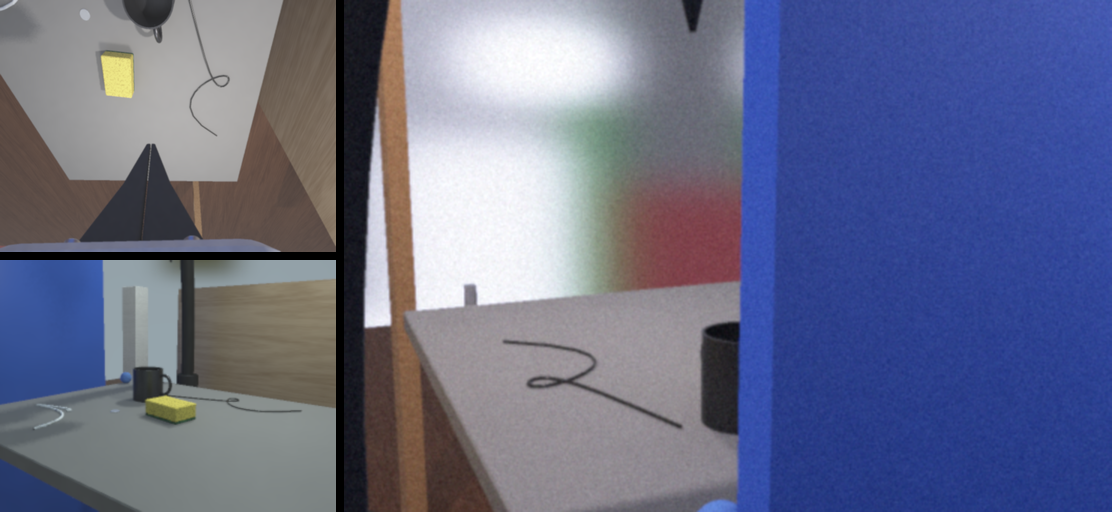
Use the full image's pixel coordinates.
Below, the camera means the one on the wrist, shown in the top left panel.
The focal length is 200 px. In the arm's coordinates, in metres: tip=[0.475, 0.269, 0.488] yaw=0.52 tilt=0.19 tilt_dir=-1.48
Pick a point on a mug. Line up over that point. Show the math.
Mug: pixel (149, 14)
Where the gripper would land: (173, 20)
Gap right in the image ≈ -0.053 m
Gap up in the image ≈ 0.011 m
Image right, in the arm's axes = (cos(yaw), sin(yaw)) = (cos(0.52), sin(0.52)) = (0.868, 0.497)
Image up, in the arm's axes = (-sin(yaw), cos(yaw)) = (-0.497, 0.868)
Move = gap right × image right + gap up × image up = -0.053 × (0.868, 0.497) + 0.011 × (-0.497, 0.868) = (-0.051, -0.017) m
Target = tip + move = (0.475, 0.269) + (-0.051, -0.017) = (0.424, 0.252) m
Length of the move = √((-0.051)² + (-0.017)²) = 0.054 m
Lined up before the move (within 0.02 m)? 0.054 ≥ 0.02, so no
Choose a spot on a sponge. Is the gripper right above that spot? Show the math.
Sponge: pixel (118, 74)
Where the gripper would land: (173, 20)
Gap right in the image ≈ -0.132 m
Gap up in the image ≈ -0.112 m
Image right, in the arm's axes = (cos(yaw), sin(yaw)) = (cos(0.52), sin(0.52)) = (0.868, 0.497)
Image up, in the arm's axes = (-sin(yaw), cos(yaw)) = (-0.497, 0.868)
Move = gap right × image right + gap up × image up = -0.132 × (0.868, 0.497) + (-0.112) × (-0.497, 0.868) = (-0.059, -0.163) m
Target = tip + move = (0.475, 0.269) + (-0.059, -0.163) = (0.416, 0.106) m
Length of the move = √((-0.059)² + (-0.163)²) = 0.173 m
Lined up (within 0.02 m)? 0.173 ≥ 0.02, so no
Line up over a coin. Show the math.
Coin: pixel (84, 14)
Where the gripper would land: (173, 20)
Gap right in the image ≈ -0.198 m
Gap up in the image ≈ 0.008 m
Image right, in the arm's axes = (cos(yaw), sin(yaw)) = (cos(0.52), sin(0.52)) = (0.868, 0.497)
Image up, in the arm's axes = (-sin(yaw), cos(yaw)) = (-0.497, 0.868)
Move = gap right × image right + gap up × image up = -0.198 × (0.868, 0.497) + 0.008 × (-0.497, 0.868) = (-0.176, -0.091) m
Target = tip + move = (0.475, 0.269) + (-0.176, -0.091) = (0.299, 0.178) m
Length of the move = √((-0.176)² + (-0.091)²) = 0.198 m
Lined up before the move (within 0.02 m)? 0.198 ≥ 0.02, so no
